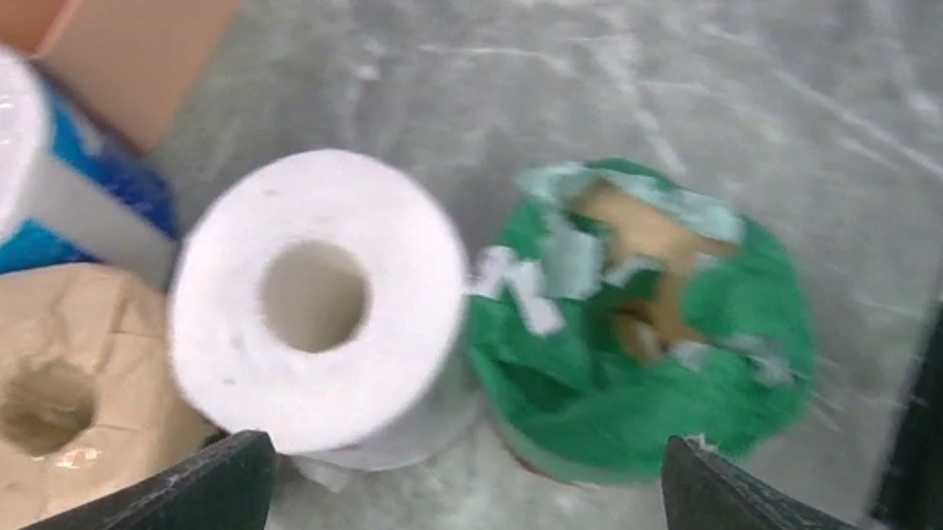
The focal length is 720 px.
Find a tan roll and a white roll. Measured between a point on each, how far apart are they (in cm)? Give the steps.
Tan roll: at (55, 408), depth ≈ 27.0 cm
White roll: at (319, 305), depth ≈ 27.4 cm
Gap across the image ≈ 10.8 cm
Depth gap = 27.4 - 27.0 = 0.4 cm
Distance = √(gap across the image² + depth gap²) = √(10.8² + 0.4²) = 10.8 cm
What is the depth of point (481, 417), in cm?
35.1
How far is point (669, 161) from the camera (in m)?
0.368
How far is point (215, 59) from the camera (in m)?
0.398
